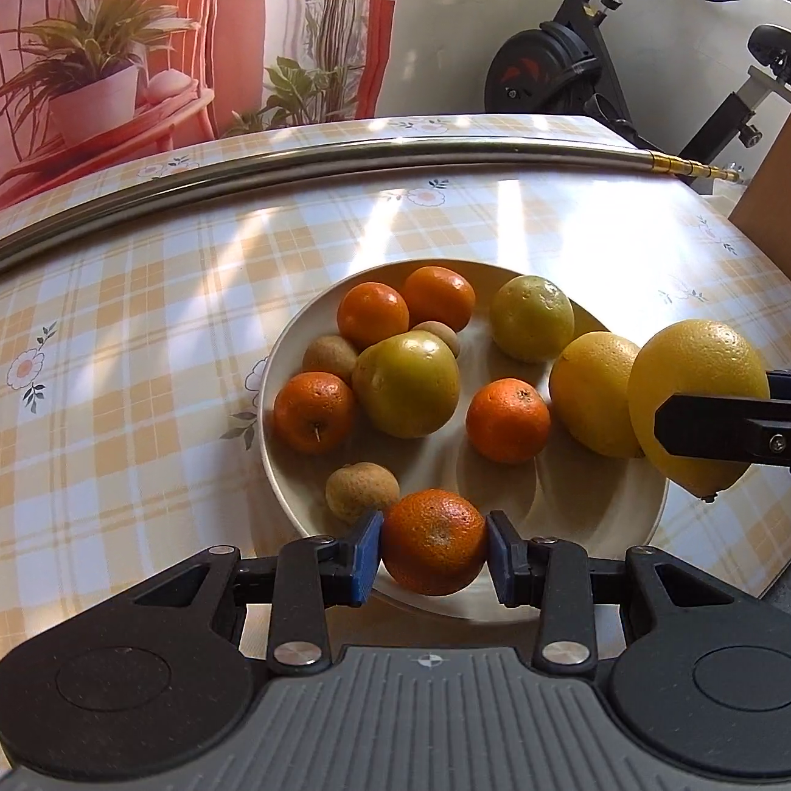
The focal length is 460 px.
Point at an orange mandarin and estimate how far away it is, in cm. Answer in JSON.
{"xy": [434, 542], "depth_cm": 12.5}
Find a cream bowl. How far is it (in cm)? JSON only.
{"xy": [617, 518], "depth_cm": 19.1}
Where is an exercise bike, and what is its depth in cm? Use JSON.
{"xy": [568, 61], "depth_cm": 90.4}
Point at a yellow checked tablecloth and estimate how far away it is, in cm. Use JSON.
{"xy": [106, 341], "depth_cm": 21.6}
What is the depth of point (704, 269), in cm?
36.2
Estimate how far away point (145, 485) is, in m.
0.178
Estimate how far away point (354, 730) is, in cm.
4.5
